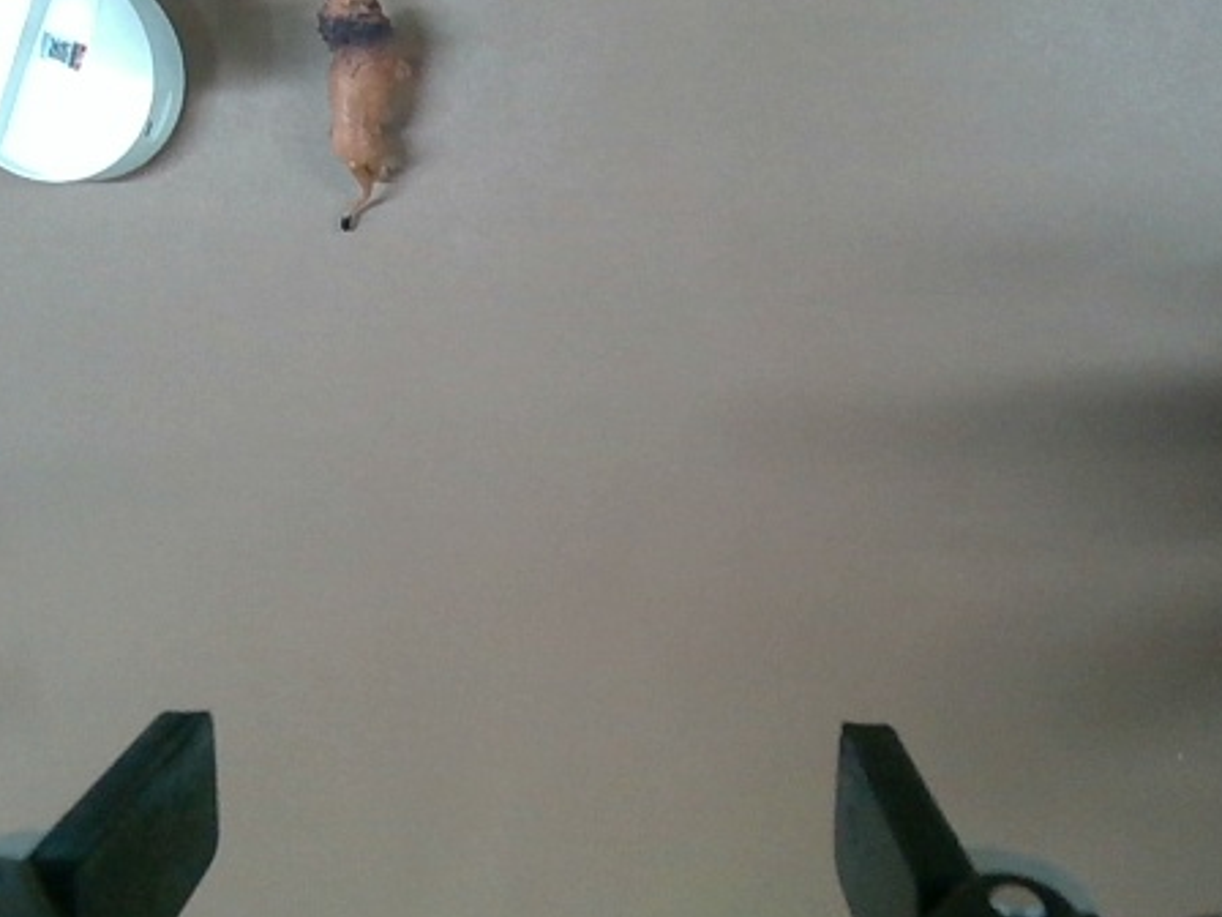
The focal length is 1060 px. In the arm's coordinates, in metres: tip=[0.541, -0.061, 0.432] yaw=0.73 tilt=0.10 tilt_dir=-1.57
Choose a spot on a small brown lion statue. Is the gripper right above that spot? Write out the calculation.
Small brown lion statue: pixel (372, 75)
Where the gripper would land: (627, 370)
Offset right in the image ~ -0.121 m
Offset up in the image ~ 0.158 m
Image right, in the arm's axes = (cos(yaw), sin(yaw)) = (cos(0.73), sin(0.73)) = (0.745, 0.667)
Image up, in the arm's axes = (-sin(yaw), cos(yaw)) = (-0.667, 0.745)
Move = offset right * image right + offset up * image up = -0.121 * (0.745, 0.667) + 0.158 * (-0.667, 0.745) = (-0.196, 0.037) m
Target = tip + move = (0.541, -0.061) + (-0.196, 0.037) = (0.345, -0.024) m
Distance to move = sqrt((-0.196)**2 + 0.037**2) = 0.199 m
Lined up (within 0.02 m)? 0.199 >= 0.02, so no
